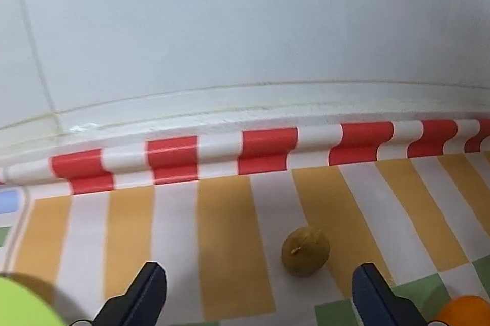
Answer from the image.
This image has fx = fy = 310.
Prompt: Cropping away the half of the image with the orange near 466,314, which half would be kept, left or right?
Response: left

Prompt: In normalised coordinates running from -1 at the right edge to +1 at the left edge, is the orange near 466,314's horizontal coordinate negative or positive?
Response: negative

